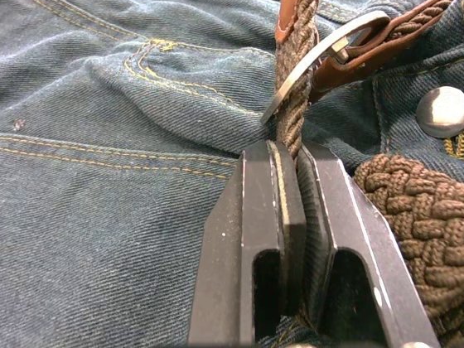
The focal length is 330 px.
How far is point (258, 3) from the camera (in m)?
0.188
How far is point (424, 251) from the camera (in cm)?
6.6
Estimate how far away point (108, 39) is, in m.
0.193
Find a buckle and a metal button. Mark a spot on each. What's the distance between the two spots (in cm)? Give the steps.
Buckle: at (320, 51), depth ≈ 8.7 cm
Metal button: at (444, 110), depth ≈ 9.6 cm
Difference in the image plane ≈ 4.2 cm
Depth difference = 9.6 - 8.7 = 0.9 cm
Distance = √(difference in the image plane² + depth difference²) = √(4.2² + 0.9²) = 4.3 cm
